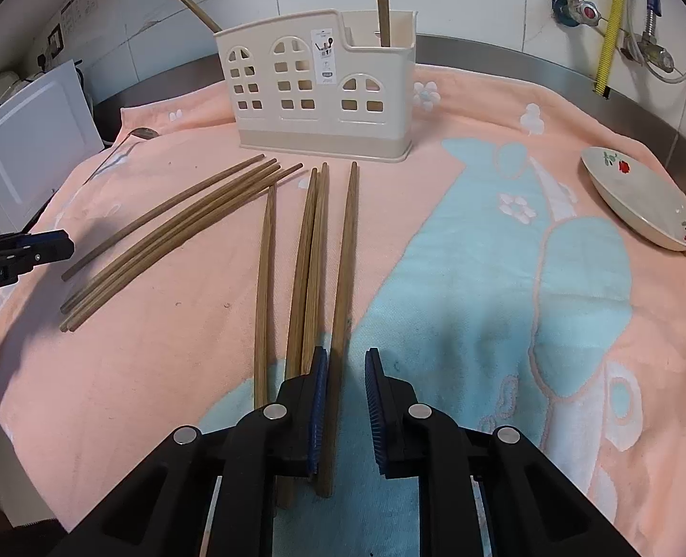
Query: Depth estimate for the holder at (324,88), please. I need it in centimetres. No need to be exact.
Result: 21 cm
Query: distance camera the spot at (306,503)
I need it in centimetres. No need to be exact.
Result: 9 cm
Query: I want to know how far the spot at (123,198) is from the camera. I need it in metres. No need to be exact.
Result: 0.26 m
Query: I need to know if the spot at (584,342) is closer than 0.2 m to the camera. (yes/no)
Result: yes
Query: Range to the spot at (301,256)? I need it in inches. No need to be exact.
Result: 7 in
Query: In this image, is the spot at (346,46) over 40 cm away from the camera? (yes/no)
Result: no
